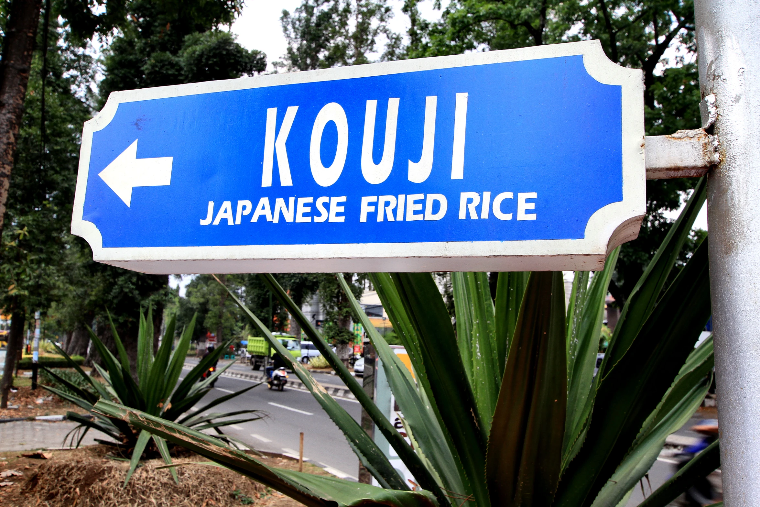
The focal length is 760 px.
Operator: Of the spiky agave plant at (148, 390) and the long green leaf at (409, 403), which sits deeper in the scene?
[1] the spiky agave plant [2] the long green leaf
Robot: 1
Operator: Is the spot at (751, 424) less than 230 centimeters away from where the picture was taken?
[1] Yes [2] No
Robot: 1
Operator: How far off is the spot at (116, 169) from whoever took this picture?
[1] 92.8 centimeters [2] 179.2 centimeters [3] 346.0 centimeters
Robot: 2
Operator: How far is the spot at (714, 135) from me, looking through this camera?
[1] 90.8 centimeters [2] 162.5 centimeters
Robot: 2
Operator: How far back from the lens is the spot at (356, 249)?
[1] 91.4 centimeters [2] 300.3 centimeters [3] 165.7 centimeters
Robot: 3
